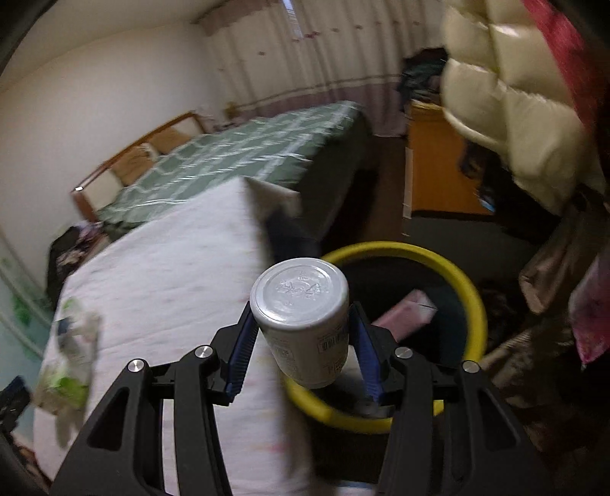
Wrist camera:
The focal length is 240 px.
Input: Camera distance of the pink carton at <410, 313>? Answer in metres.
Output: 0.270 metres
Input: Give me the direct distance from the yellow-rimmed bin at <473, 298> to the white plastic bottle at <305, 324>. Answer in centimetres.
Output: 22.1 centimetres
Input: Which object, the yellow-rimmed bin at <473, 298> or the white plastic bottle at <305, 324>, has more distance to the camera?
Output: The yellow-rimmed bin
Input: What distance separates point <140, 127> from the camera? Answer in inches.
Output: 77.5 inches
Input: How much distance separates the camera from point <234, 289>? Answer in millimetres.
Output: 248 millimetres
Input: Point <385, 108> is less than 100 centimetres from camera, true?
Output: No
